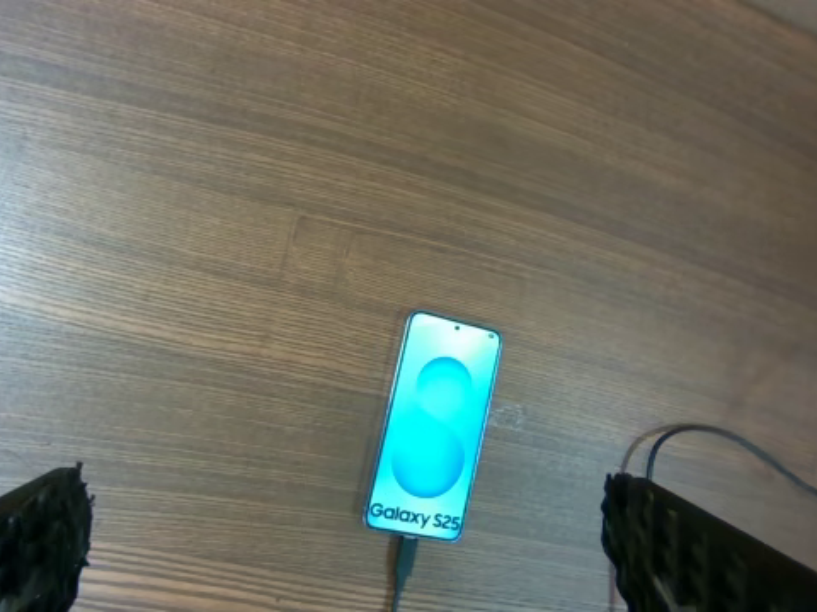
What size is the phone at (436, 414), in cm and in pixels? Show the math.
True span ≈ 14.5 cm
Endpoints: (410, 534), (457, 322)
Apparent span = √((457 - 410)² + (534 - 322)²) = 217 px
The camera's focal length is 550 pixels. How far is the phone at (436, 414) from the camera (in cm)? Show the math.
Depth = focal length × true span / apparent span = 550 × 14.5 / 217 = 36.8 cm
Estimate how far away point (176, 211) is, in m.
0.342
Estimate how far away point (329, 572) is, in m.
0.356
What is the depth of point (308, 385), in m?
0.358
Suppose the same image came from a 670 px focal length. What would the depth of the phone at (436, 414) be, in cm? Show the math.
Depth = focal length × true span / apparent span = 670 × 14.5 / 217 = 44.8 cm
